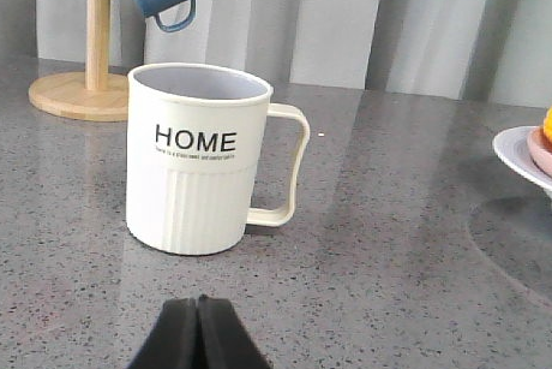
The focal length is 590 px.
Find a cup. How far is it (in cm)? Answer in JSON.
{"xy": [197, 159], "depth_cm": 32.0}
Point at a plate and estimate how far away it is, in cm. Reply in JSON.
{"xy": [538, 171], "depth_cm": 44.3}
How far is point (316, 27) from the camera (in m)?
0.729
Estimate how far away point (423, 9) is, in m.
0.715
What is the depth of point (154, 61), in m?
0.745
